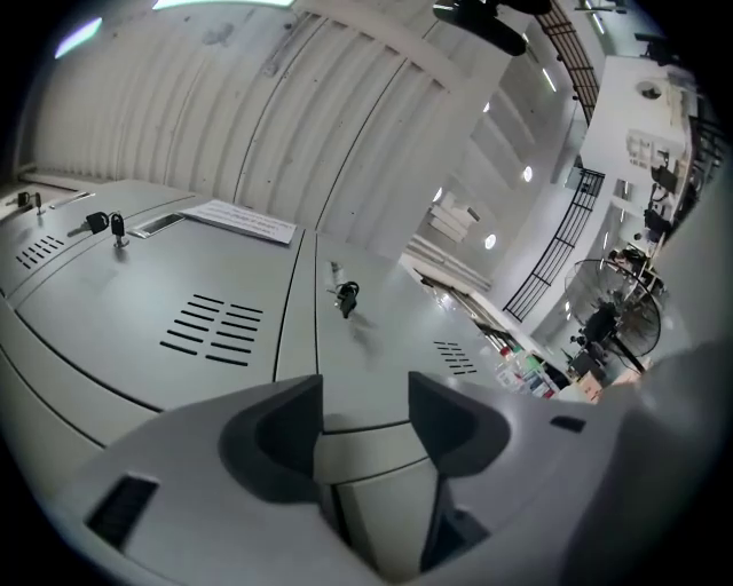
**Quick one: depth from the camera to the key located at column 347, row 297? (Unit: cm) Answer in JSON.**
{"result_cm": 17.8}

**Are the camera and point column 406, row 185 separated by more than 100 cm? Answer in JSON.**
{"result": true}

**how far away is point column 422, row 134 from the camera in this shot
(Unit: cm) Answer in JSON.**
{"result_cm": 111.0}

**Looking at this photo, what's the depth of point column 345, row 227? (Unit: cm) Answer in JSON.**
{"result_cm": 145.9}

